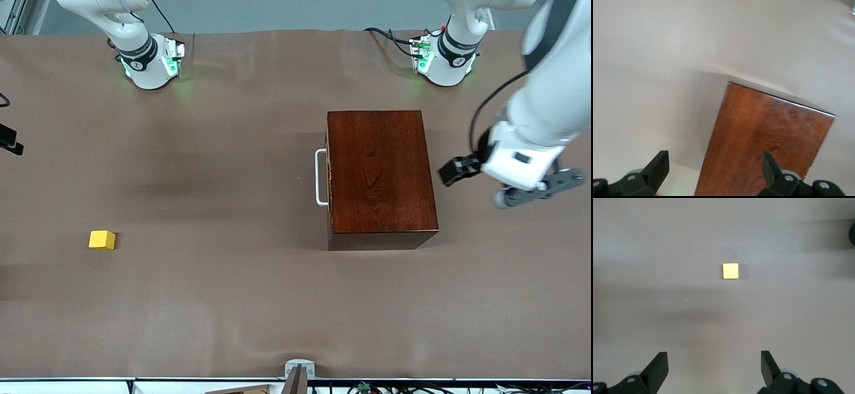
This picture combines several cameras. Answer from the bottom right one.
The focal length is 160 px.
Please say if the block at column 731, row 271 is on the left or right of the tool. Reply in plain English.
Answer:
Right, I think.
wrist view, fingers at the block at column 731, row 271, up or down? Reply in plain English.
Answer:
The answer is up.
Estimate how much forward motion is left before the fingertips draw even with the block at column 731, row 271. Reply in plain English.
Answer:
About 37.2 cm along the axis.
